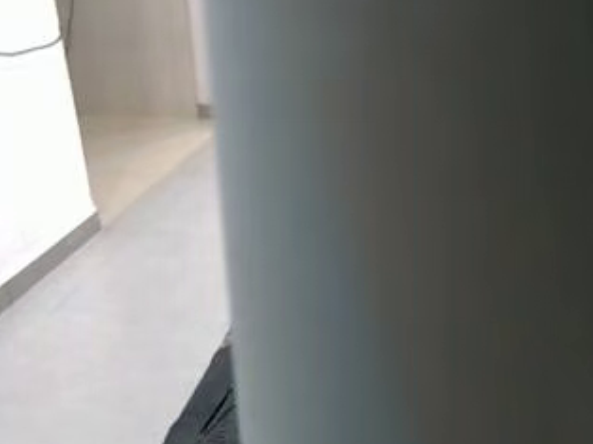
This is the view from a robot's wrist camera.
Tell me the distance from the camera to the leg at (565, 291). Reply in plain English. The leg at (565, 291) is at a depth of 4.5 cm.
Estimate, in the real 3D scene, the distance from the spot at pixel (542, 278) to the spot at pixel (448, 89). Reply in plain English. A straight line from the spot at pixel (542, 278) to the spot at pixel (448, 89) would be 1.3 cm long.
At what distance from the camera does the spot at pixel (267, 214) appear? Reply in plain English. The spot at pixel (267, 214) lies at roughly 5.4 cm from the camera.
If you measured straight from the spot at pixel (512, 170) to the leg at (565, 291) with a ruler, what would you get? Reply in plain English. The distance of the spot at pixel (512, 170) from the leg at (565, 291) is about 0.8 cm.
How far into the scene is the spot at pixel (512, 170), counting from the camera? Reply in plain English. The spot at pixel (512, 170) has a depth from the camera of 4.4 cm.
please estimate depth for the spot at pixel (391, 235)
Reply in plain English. The spot at pixel (391, 235) sits 4.8 cm from the camera.
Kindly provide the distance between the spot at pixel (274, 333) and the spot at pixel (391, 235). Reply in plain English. The straight-line distance between the spot at pixel (274, 333) and the spot at pixel (391, 235) is 1.3 cm.
